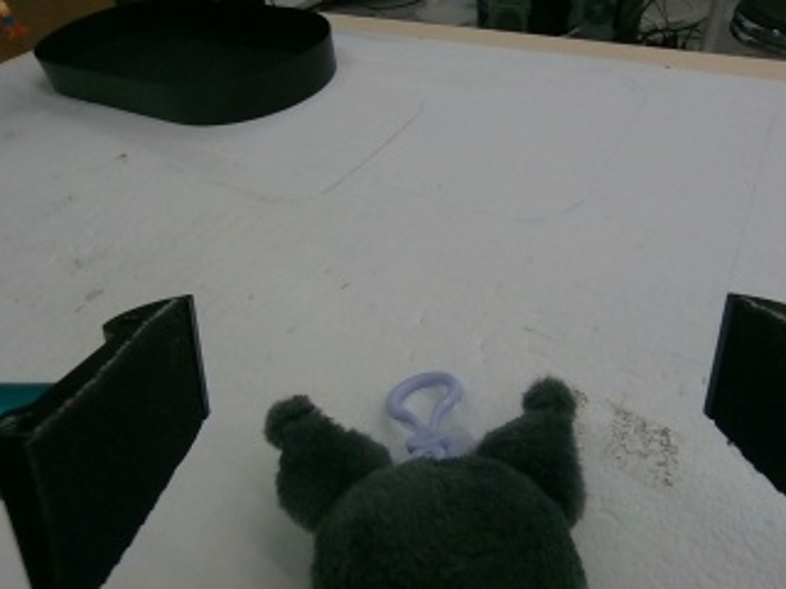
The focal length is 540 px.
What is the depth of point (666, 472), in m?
0.17
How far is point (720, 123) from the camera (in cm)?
30.8
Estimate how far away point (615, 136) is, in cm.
31.1
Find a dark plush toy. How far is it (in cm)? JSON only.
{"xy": [453, 521], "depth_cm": 11.6}
